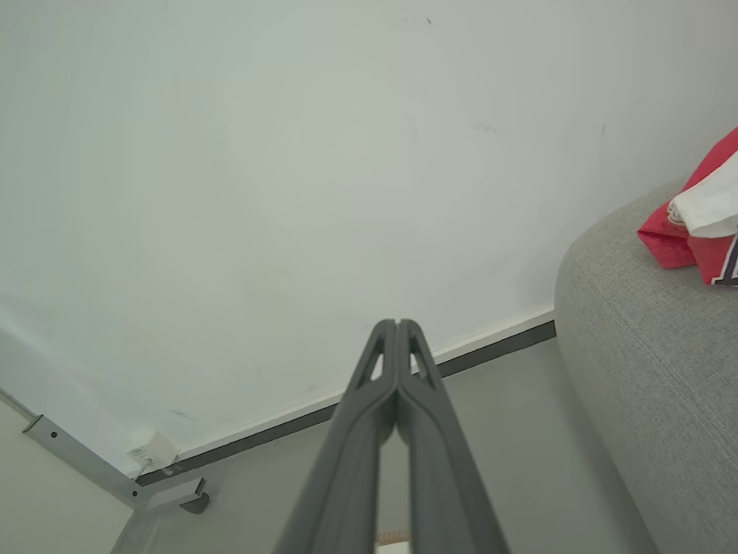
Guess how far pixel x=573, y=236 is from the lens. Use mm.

625 millimetres

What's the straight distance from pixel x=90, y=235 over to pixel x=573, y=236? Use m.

0.862 metres

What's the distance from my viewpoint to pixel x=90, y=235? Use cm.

71.9 centimetres

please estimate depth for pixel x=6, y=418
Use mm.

735 millimetres

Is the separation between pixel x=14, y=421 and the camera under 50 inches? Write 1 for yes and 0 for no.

1

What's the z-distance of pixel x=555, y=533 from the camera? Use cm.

44.3 centimetres

